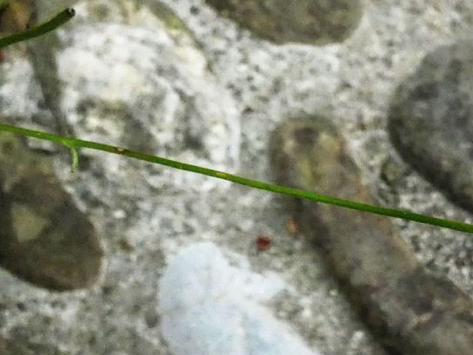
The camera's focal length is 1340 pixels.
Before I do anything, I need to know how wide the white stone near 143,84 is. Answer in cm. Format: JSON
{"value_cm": 2.1}
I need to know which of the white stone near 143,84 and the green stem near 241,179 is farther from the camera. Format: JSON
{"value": "white stone"}
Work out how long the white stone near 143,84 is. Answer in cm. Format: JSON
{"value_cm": 3.2}
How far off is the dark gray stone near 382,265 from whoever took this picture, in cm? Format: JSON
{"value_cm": 20.1}
